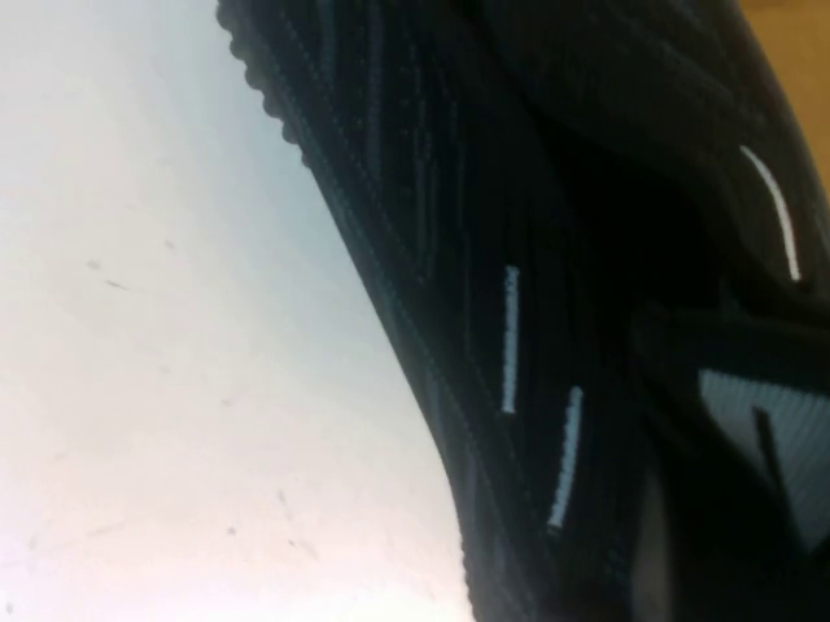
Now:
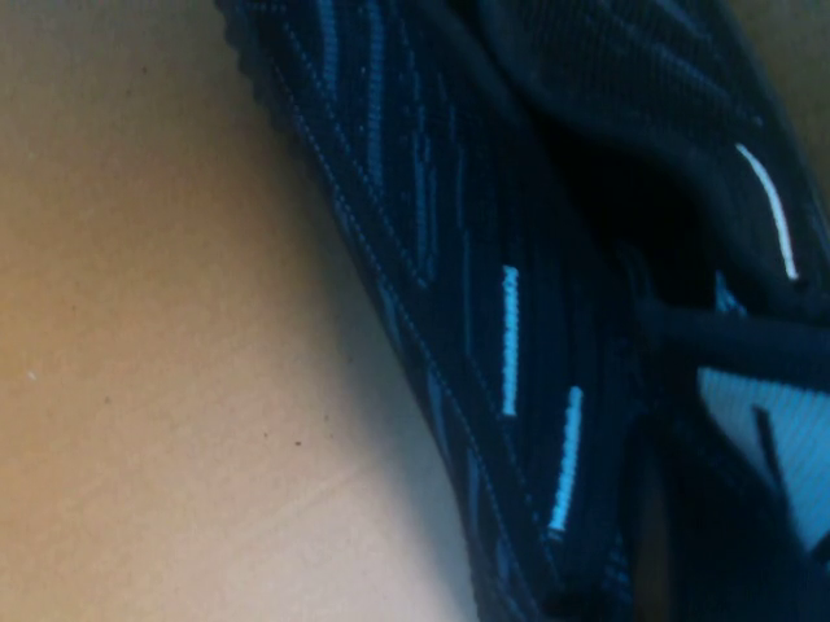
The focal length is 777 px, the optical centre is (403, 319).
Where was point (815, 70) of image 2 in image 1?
out of view
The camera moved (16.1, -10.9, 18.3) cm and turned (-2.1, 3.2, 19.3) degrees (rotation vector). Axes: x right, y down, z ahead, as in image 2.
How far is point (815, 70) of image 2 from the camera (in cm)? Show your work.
Match in image 1: out of view, so can't triangulate
Depth: about 20.1 cm
